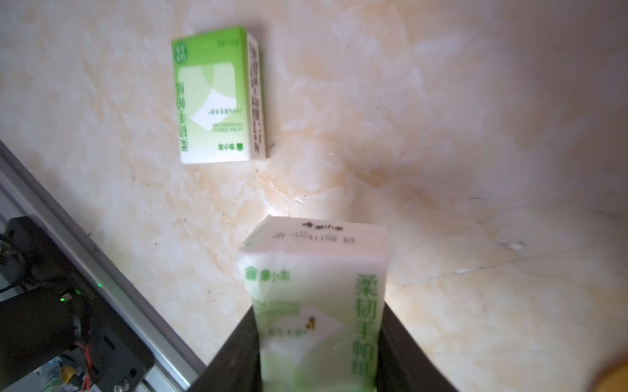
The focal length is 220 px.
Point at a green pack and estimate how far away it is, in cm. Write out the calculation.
Location: (214, 57)
Endpoints: (176, 98), (261, 92)
Apparent span = sqrt((261 - 176)**2 + (98 - 92)**2) = 85 px
Physical span ~ 5.3 cm
Depth = focal length * physical span / apparent span = 220 * 5.3 / 85 = 13.7 cm
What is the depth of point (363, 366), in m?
0.08
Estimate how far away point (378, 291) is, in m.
0.07
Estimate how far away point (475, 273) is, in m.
0.14
